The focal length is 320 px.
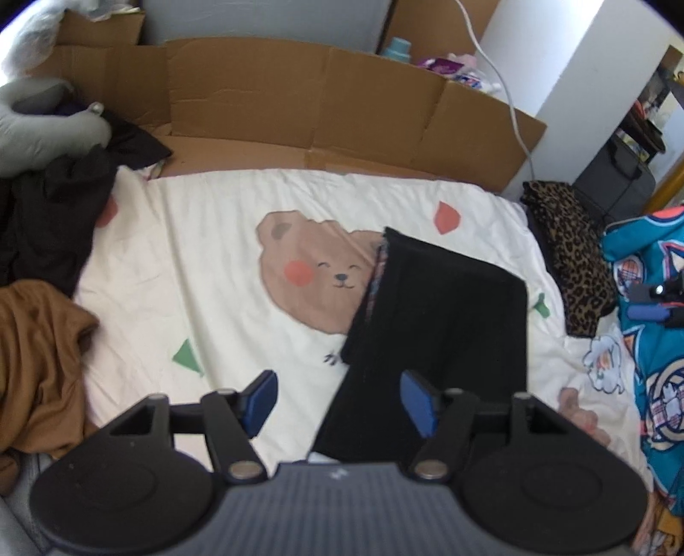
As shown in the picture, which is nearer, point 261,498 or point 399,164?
point 261,498

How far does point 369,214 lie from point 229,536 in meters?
0.473

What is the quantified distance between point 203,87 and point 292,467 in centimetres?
61.7

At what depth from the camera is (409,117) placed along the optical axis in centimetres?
49.0

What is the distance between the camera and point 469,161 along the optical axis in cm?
55.4

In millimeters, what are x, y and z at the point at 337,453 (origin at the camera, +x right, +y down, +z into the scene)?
(-1, 150, 296)

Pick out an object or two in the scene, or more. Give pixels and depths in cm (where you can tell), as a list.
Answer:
- folded leopard-print garment [569, 265]: 45.9 cm
- cream bear-print sheet [222, 265]: 37.1 cm
- teal printed cloth [654, 368]
- folded black garment [445, 317]: 37.0 cm
- cardboard wall [299, 103]: 48.1 cm
- brown garment [39, 368]

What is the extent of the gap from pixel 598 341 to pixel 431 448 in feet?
2.030

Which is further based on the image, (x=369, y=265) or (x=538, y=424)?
(x=369, y=265)

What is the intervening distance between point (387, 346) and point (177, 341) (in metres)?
0.233

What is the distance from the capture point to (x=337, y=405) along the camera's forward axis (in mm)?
318

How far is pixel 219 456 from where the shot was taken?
0.064 m

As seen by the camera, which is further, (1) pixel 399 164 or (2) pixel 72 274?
(1) pixel 399 164

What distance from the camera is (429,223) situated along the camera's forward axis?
496mm

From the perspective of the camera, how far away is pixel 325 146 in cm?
55.2

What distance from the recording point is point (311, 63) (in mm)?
425

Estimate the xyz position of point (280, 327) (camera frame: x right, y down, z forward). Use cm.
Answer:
(-6.6, 2.7, 35.7)

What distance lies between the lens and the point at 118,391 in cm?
26.5
